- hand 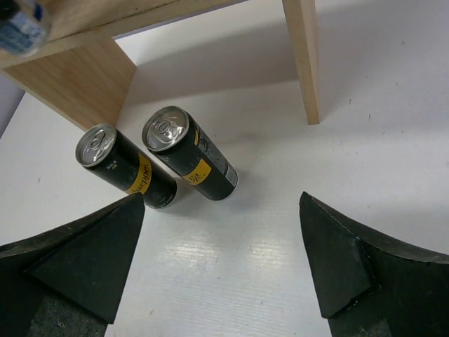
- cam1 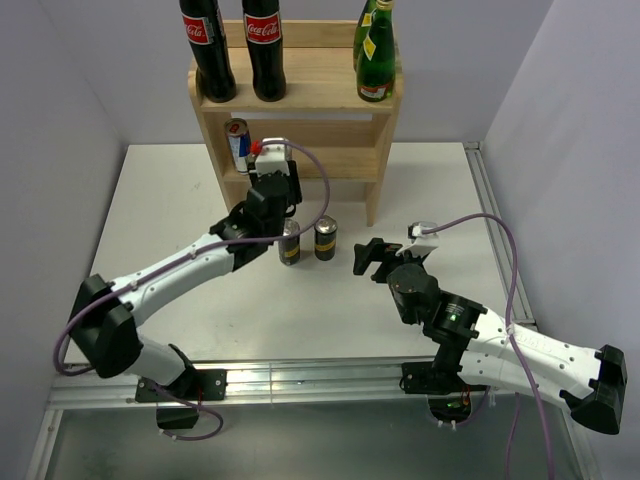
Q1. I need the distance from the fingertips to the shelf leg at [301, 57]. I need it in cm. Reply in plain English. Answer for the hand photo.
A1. The gap is 20.5 centimetres.

